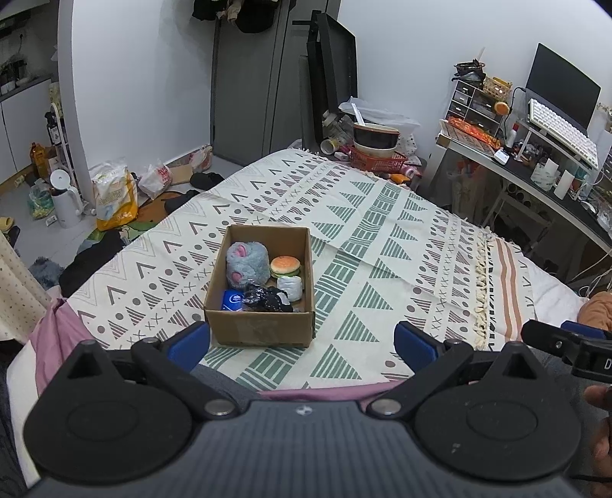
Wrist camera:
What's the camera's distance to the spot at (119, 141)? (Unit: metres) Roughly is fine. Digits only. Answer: 1.15
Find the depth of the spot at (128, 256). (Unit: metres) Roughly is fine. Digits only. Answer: 0.52
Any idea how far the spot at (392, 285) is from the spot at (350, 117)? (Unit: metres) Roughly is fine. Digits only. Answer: 0.72
